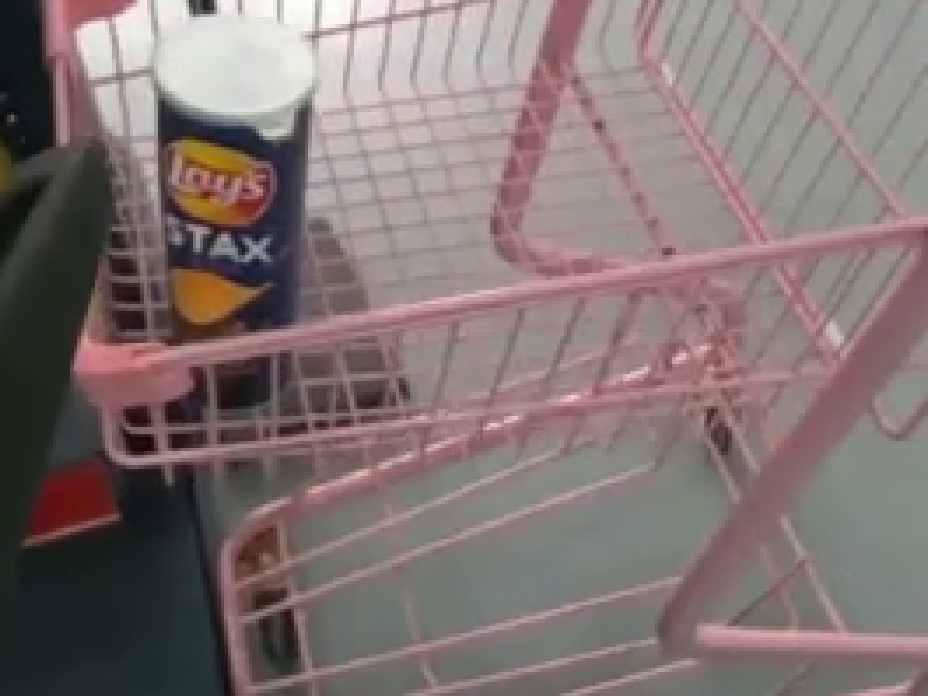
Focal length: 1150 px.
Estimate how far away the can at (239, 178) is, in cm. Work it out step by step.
True size ≈ 6.2 cm
Opposite edges: (159, 178), (306, 178)
Apparent size = 306 - 159 = 147 px
Distance from the camera = focal length · true size / apparent size = 1150 · 6.2 / 147 = 48.5 cm
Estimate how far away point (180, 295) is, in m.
0.540
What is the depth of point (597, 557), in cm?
120.4
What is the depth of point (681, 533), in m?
1.223
